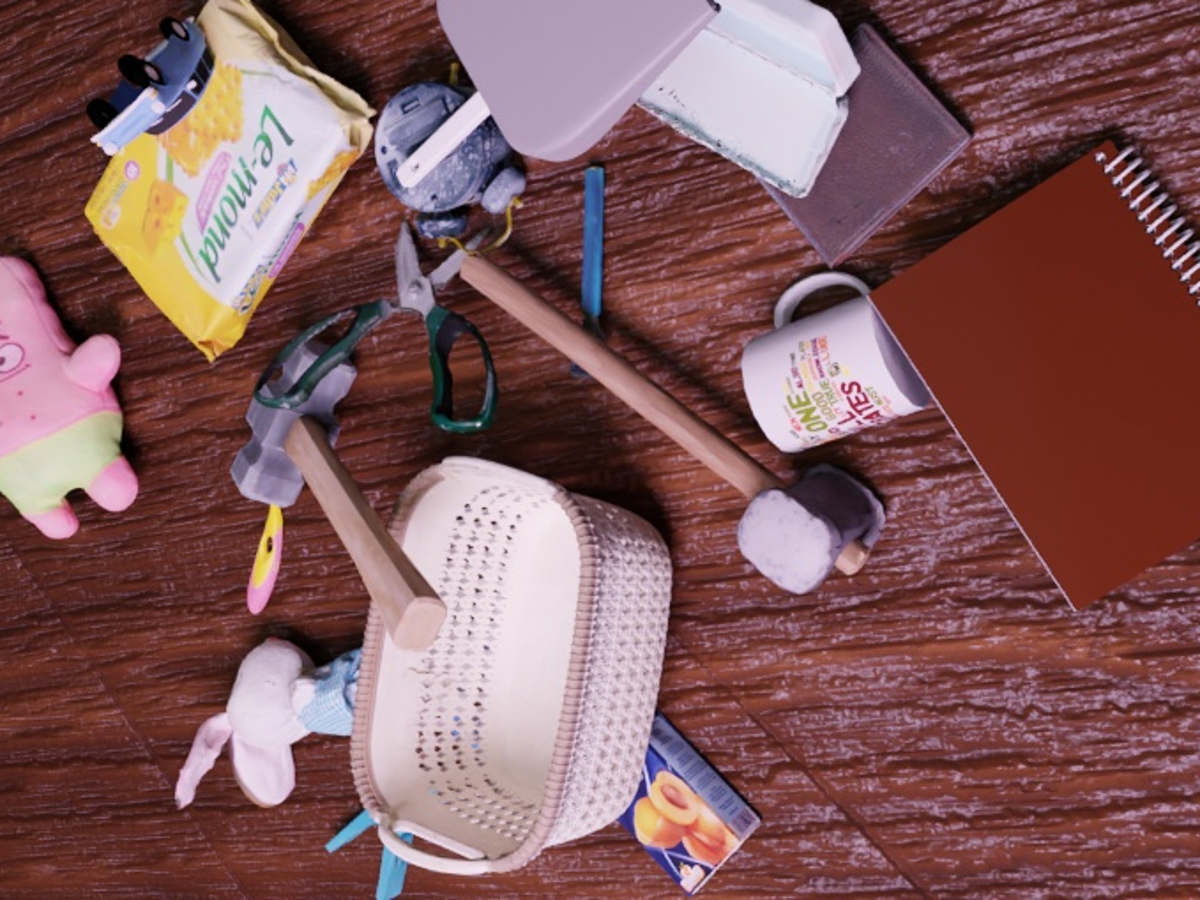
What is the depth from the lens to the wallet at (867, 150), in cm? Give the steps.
Edge pixels: (780, 208), (921, 79)
Real size parallel to the image plane ≈ 11.7 cm
Apparent size = √((921 - 780)² + (208 - 79)²) = 191 px
Focal length ≈ 1620 px
Depth = focal length · real size / apparent size = 1620 · 11.7 / 191 = 99.2 cm
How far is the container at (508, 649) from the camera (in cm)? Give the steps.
Edge pixels: (474, 456), (474, 875)
Real size parallel to the image plane ≈ 27.0 cm
Apparent size = 875 - 456 = 419 px
Depth = focal length · real size / apparent size = 1620 · 27.0 / 419 = 104.4 cm
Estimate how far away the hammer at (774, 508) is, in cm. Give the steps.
Edge pixels: (461, 278), (882, 530)
Real size parallel to the image plane ≈ 31.3 cm
Apparent size = √((882 - 461)² + (530 - 278)²) = 491 px
Depth = focal length · real size / apparent size = 1620 · 31.3 / 491 = 103.3 cm
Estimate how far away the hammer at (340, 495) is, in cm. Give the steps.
Edge pixels: (304, 343), (425, 649)
Real size parallel to the image plane ≈ 21.9 cm
Apparent size = √((425 - 304)² + (649 - 343)²) = 329 px
Depth = focal length · real size / apparent size = 1620 · 21.9 / 329 = 107.8 cm
